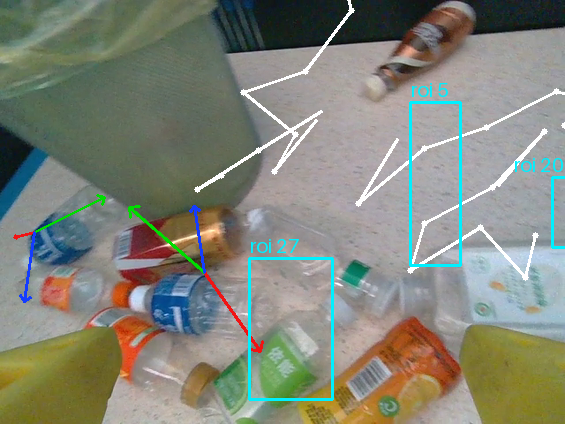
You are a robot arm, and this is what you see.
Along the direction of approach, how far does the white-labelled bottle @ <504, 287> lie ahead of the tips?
6.2 inches
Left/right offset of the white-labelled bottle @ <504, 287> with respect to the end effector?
right: 7.0 inches
